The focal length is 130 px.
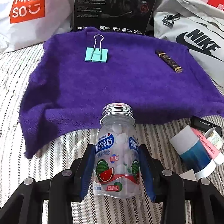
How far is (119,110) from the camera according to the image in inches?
4.46

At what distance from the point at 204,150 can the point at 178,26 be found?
32.6 cm

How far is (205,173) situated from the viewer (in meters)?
0.124

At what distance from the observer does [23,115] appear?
0.116 metres

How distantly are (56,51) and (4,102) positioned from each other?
13.8cm

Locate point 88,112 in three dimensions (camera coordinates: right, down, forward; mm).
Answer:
(-25, 1, 143)

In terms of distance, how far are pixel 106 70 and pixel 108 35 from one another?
3.95 inches

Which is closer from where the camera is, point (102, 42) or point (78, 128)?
point (78, 128)

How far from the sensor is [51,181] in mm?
65

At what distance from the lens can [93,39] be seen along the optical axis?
25.6 cm

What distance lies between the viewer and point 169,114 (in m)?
0.169

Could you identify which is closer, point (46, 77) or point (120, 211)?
point (120, 211)

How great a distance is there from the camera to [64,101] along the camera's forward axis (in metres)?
0.184

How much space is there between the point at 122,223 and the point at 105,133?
110 millimetres

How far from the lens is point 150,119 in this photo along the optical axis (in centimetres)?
17.1

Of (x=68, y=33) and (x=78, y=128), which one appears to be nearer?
(x=78, y=128)

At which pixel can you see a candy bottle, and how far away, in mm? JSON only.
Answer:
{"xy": [117, 156], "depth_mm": 88}

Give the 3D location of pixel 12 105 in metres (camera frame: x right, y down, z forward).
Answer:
(-0.166, -0.013, 0.174)
